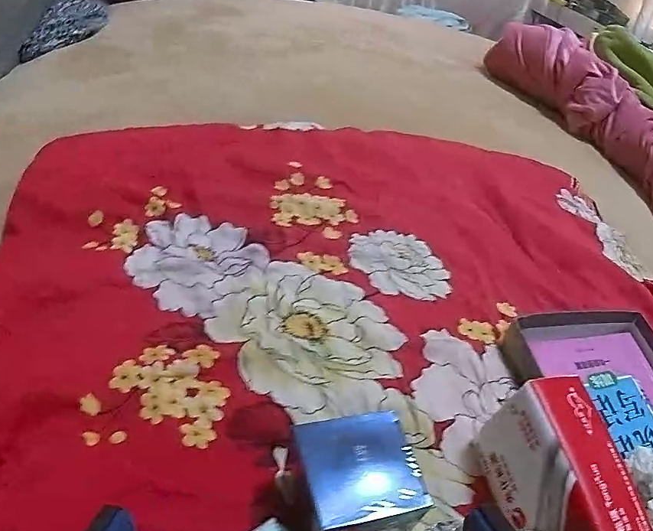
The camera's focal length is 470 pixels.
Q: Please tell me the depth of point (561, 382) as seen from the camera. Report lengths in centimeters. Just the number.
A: 31.5
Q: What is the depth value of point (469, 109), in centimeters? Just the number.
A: 95.1
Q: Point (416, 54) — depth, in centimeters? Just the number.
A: 122.1
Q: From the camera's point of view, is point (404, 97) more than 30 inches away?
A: Yes.
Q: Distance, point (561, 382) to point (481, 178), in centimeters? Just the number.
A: 42.8
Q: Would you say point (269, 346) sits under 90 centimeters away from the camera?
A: Yes.
